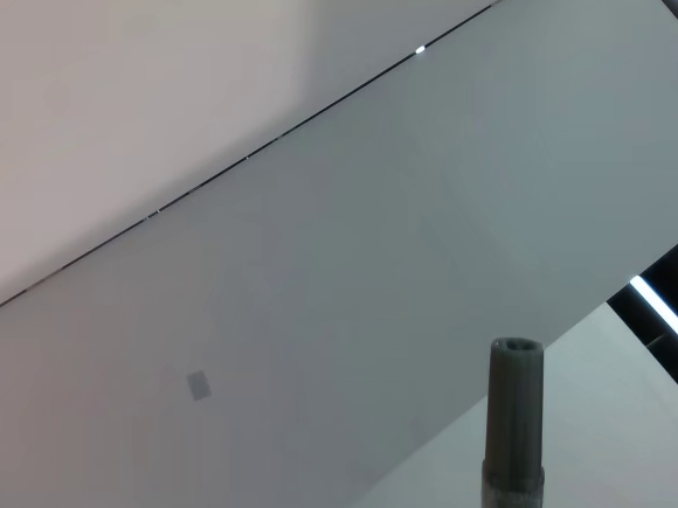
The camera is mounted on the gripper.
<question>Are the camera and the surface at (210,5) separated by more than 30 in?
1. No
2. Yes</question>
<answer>1</answer>
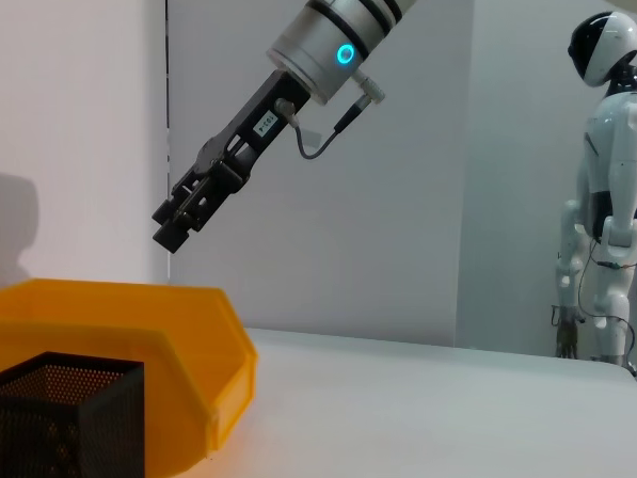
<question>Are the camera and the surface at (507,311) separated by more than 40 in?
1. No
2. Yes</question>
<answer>2</answer>
